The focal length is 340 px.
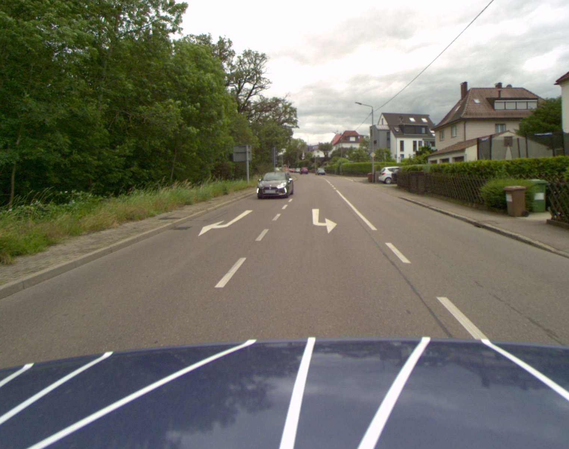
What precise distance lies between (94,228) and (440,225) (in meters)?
9.44

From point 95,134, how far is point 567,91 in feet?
88.4

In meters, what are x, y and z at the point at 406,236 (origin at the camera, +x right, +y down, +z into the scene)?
(3.04, 0.29, 8.26)

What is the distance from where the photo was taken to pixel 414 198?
16.9m

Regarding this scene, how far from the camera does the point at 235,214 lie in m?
13.2

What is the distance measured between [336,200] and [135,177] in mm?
11141

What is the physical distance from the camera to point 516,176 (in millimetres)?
11001

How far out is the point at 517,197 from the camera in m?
9.40

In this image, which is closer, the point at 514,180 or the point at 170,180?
the point at 514,180

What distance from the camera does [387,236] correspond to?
326 inches

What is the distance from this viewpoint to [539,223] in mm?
9034

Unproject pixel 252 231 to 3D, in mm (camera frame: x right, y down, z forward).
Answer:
(-848, 148, 9645)

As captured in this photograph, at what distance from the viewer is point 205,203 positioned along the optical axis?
16892mm

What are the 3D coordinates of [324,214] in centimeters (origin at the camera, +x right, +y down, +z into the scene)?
(147, -38, 1218)

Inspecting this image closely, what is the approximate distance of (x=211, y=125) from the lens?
2187cm

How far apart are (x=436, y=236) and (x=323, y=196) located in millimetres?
11736

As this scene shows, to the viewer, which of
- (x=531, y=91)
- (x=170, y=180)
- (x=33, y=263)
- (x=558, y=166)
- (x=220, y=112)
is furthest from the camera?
(x=531, y=91)

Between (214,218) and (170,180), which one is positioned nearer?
(214,218)

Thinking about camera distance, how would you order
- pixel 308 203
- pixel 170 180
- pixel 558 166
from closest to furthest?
1. pixel 558 166
2. pixel 308 203
3. pixel 170 180

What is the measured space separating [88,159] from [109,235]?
6933 mm

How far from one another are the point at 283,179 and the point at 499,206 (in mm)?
11647

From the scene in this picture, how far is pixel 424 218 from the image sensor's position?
1121 centimetres

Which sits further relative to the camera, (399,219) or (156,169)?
(156,169)
